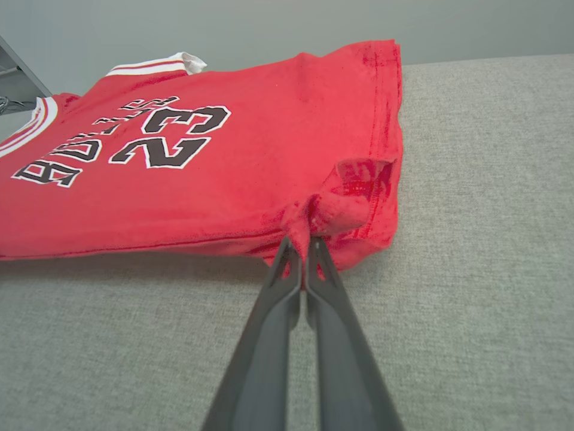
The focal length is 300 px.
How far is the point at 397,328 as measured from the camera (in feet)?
0.424

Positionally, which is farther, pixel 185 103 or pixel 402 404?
pixel 185 103

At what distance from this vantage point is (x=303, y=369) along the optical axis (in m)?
0.126

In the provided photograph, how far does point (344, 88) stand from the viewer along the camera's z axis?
0.239 metres

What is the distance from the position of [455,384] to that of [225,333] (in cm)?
10.1

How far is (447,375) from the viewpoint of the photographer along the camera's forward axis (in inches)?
4.56

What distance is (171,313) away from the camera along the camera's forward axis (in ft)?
0.503

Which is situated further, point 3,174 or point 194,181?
point 3,174

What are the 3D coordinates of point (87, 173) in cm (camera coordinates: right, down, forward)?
(-15.3, -3.2, 22.5)

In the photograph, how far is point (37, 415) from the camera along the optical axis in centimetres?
13.8

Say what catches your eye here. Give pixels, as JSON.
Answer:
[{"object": "red cloth", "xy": [301, 239]}]

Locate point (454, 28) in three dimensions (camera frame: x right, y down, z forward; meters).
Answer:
(0.232, -0.258, 0.391)

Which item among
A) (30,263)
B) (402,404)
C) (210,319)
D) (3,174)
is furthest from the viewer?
(3,174)

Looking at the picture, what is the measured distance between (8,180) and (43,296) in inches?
4.93

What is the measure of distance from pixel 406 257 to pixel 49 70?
84.7 centimetres

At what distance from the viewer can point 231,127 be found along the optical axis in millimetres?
237

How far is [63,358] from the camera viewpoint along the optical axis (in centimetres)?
15.1

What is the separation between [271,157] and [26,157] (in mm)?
237
